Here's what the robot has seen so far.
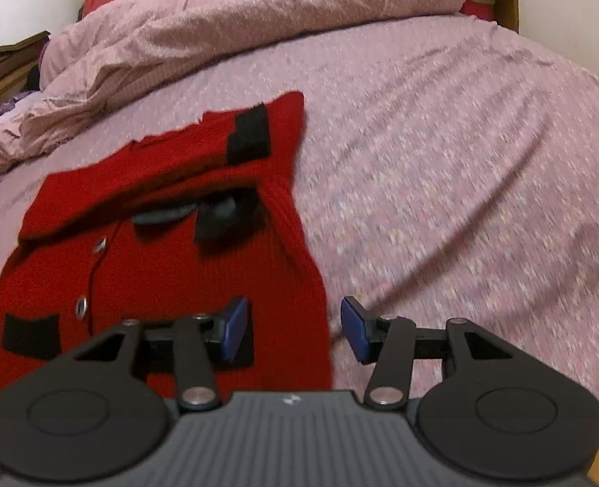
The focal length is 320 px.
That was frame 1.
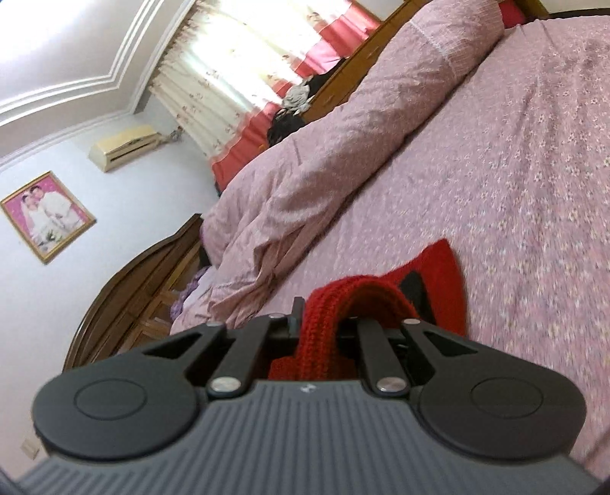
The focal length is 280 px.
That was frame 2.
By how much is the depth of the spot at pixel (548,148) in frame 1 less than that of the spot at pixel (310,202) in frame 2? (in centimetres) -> 50.5
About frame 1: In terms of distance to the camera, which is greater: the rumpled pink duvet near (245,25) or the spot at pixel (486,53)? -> rumpled pink duvet near (245,25)
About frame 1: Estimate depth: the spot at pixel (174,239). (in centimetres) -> 26.7
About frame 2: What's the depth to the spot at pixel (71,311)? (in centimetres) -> 117.1
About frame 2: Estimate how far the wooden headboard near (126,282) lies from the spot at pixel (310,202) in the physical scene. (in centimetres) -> 146.5
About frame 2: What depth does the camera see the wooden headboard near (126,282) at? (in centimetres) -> 152.9
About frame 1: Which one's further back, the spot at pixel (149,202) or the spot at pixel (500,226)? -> spot at pixel (149,202)
